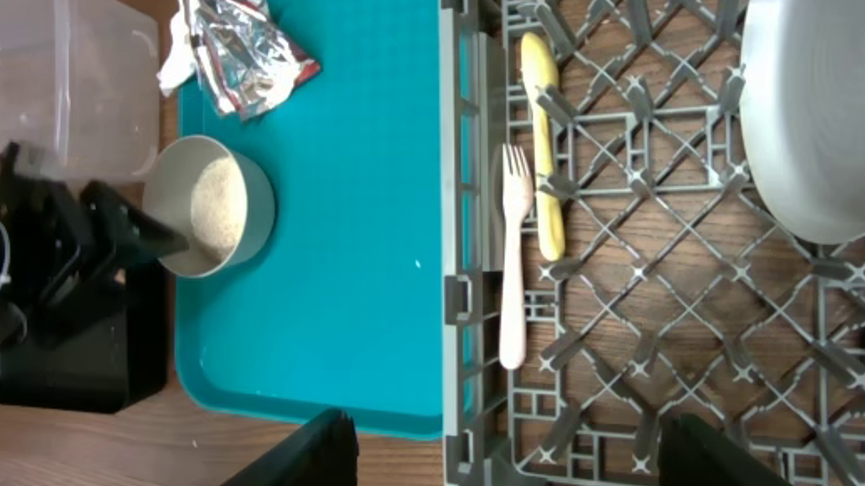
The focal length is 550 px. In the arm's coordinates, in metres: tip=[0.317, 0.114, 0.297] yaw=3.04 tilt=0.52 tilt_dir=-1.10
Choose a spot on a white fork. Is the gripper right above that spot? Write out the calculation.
White fork: pixel (517, 168)
Where the gripper would land: (636, 291)
Error right in the image ≈ -0.080 m
Error up in the image ≈ 0.084 m
Image right, in the arm's axes = (cos(yaw), sin(yaw)) = (cos(3.04), sin(3.04)) = (-0.995, 0.101)
Image up, in the arm's axes = (-sin(yaw), cos(yaw)) = (-0.101, -0.995)
Move = error right · image right + error up · image up = -0.080 · (-0.995, 0.101) + 0.084 · (-0.101, -0.995) = (0.071, -0.092) m
Goal = tip + move = (0.317, 0.114) + (0.071, -0.092) = (0.388, 0.022) m
Length of the move = √(0.071² + (-0.092)²) = 0.116 m
Lined up (within 0.02 m)? 0.116 ≥ 0.02, so no
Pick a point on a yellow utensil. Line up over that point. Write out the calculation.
Yellow utensil: pixel (538, 64)
Where the gripper would land: (636, 291)
Error right in the image ≈ -0.063 m
Error up in the image ≈ 0.154 m
Image right, in the arm's axes = (cos(yaw), sin(yaw)) = (cos(3.04), sin(3.04)) = (-0.995, 0.101)
Image up, in the arm's axes = (-sin(yaw), cos(yaw)) = (-0.101, -0.995)
Move = error right · image right + error up · image up = -0.063 · (-0.995, 0.101) + 0.154 · (-0.101, -0.995) = (0.047, -0.160) m
Goal = tip + move = (0.317, 0.114) + (0.047, -0.160) = (0.364, -0.046) m
Length of the move = √(0.047² + (-0.160)²) = 0.167 m
Lined up before moving (within 0.02 m)? 0.167 ≥ 0.02, so no
